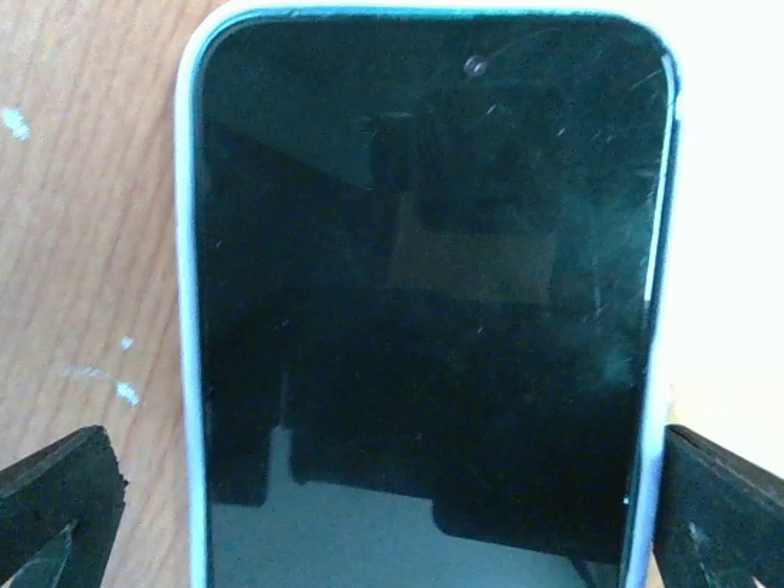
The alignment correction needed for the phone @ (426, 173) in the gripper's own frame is 7 mm to the right and 47 mm up.
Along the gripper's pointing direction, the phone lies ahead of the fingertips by 15 mm.
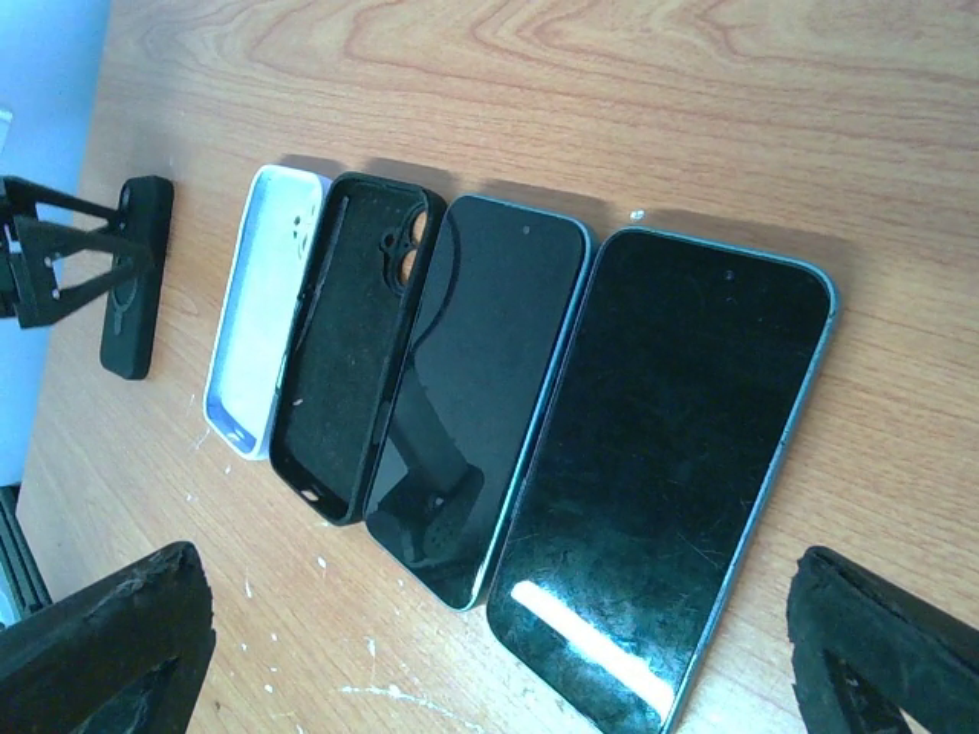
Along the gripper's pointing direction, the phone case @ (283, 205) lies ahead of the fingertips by 254 mm.
